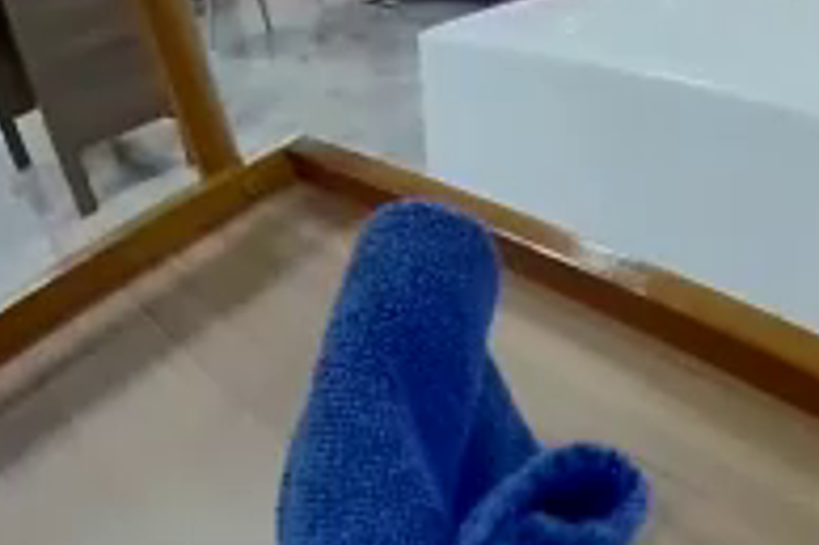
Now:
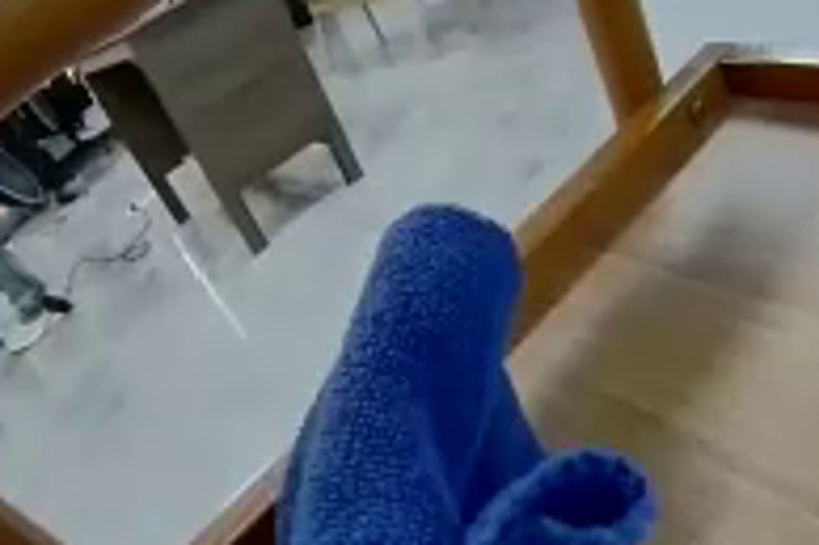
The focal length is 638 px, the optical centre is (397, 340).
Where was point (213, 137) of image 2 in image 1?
[60, 91]
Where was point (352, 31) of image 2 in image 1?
[244, 14]
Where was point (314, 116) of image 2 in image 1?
[168, 91]
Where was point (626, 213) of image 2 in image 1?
[158, 257]
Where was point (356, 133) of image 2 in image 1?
[230, 113]
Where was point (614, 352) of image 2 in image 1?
[82, 360]
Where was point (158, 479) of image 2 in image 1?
out of view
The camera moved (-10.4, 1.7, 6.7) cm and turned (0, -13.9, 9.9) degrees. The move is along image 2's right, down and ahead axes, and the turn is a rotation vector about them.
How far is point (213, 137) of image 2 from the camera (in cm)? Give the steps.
In image 1: (60, 91)
Lens distortion: too large to triangulate
Estimated depth ≈ 167.8 cm
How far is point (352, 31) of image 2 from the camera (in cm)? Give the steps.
In image 1: (244, 14)
Lens distortion: too large to triangulate
Estimated depth ≈ 376.7 cm
